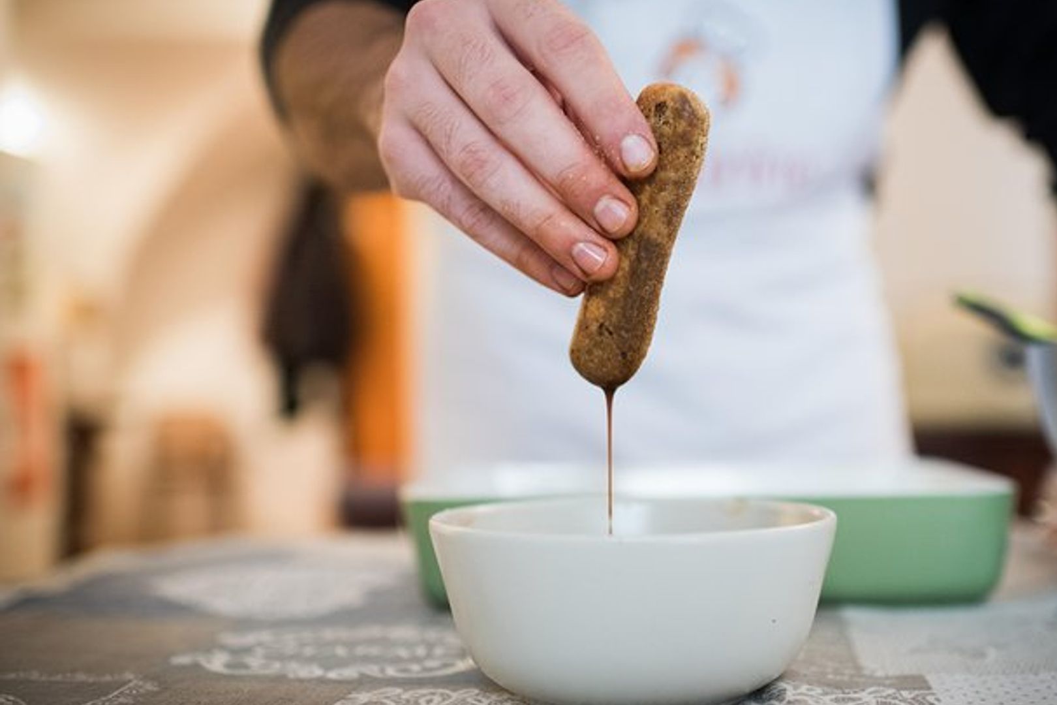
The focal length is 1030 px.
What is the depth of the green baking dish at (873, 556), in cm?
57.4
